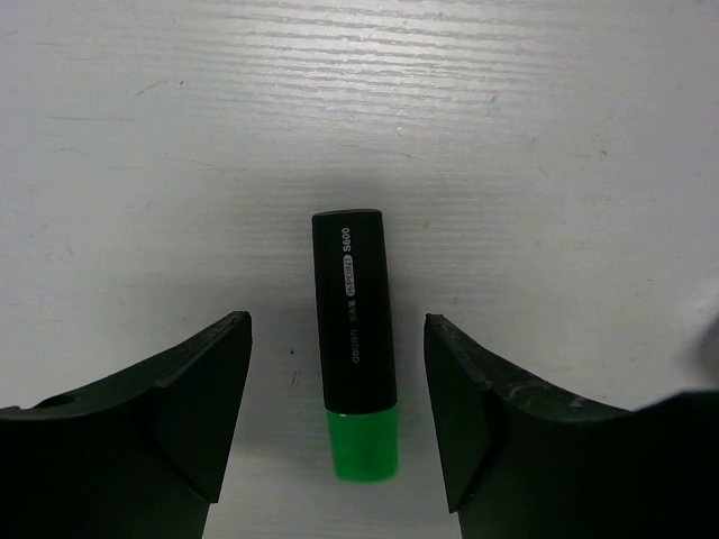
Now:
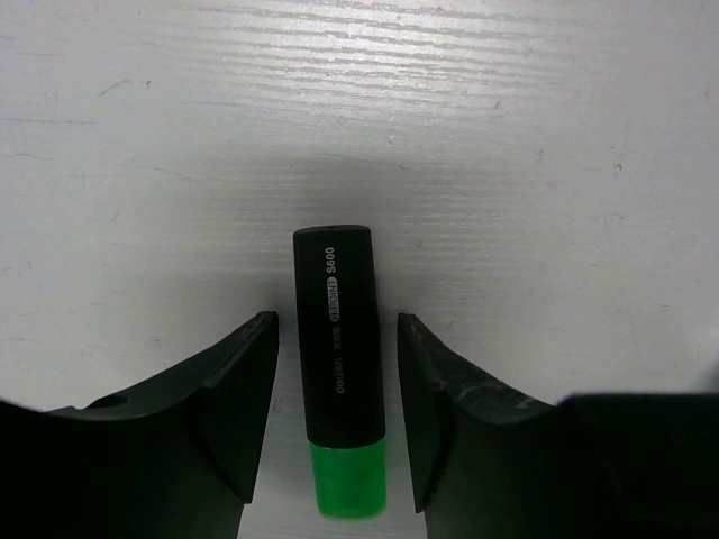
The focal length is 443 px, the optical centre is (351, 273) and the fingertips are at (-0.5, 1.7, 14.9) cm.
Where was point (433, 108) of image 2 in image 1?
[436, 102]
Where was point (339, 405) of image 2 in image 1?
[354, 374]
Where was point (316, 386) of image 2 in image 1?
[332, 357]
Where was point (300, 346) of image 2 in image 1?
[318, 320]
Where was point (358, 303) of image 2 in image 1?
[372, 278]
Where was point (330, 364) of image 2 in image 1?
[346, 335]
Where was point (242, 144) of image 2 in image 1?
[265, 137]
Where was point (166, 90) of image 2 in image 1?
[197, 89]
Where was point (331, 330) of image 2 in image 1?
[347, 303]
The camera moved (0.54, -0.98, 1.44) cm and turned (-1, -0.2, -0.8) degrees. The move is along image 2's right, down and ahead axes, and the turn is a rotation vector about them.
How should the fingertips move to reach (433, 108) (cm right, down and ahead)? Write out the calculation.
Match in image 1: (436, 102)
Lens distortion: small
Without the rotation = (436, 102) rotated by (1, 0.2, 0.8) degrees = (441, 94)
Disparity in y = 94 - 108 = -14 px
Pixels from centre = 94 - 273 = -179 px
Depth = (focal length × move down - pixels from centre × move ahead) / disparity = (443 × (-0.98) - (-179) × 1.44) / (-14) = (-434.14 - (-257.76)) / (-14) = -176.38 / (-14) = 12.6 cm
Right of the camera = (x - centre x) × depth / focal length = (433 - 351) × 12.6 / 443 = 2.3 cm
Down from the camera = (y - centre y) × depth / focal length = (108 - 273) × 12.6 / 443 = -4.7 cm
Offset = (right, down, depth) - fingertips = (2.3, -4.7, 12.6) - (-0.5, 1.7, 14.9) = (2.8, -6.4, -2.3) cm
If I closed now, would that point be between the fingertips? no
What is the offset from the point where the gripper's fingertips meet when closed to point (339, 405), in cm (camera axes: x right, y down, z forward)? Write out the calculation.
Match in image 1: (354, 374)
Lens distortion: small
Without the rotation = (354, 374) rotated by (1, 0.2, 0.8) degrees = (354, 366)
Disparity in y = 366 - 405 = -39 px
Pixels from centre = 366 - 273 = 93 px
Depth = (focal length × move down - pixels from centre × move ahead) / disparity = (443 × (-0.98) - 93 × 1.44) / (-39) = (-434.14 - 133.92) / (-39) = -568.06 / (-39) = 14.6 cm
Right of the camera = (x - centre x) × depth / focal length = (339 - 351) × 14.6 / 443 = -0.4 cm
Down from the camera = (y - centre y) × depth / focal length = (405 - 273) × 14.6 / 443 = 4.4 cm
Offset = (right, down, depth) - fingertips = (-0.4, 4.4, 14.6) - (-0.5, 1.7, 14.9) = (0.1, 2.7, -0.3) cm
If I closed now, would that point be between the fingertips? maybe
